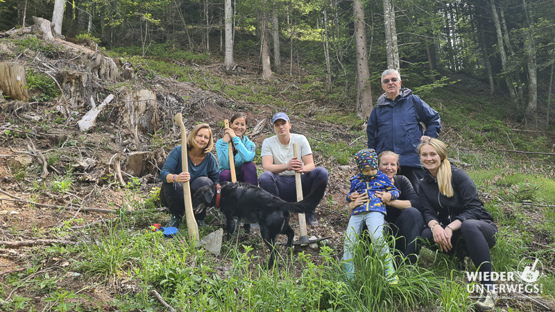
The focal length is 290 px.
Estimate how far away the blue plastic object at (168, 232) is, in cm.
364.5
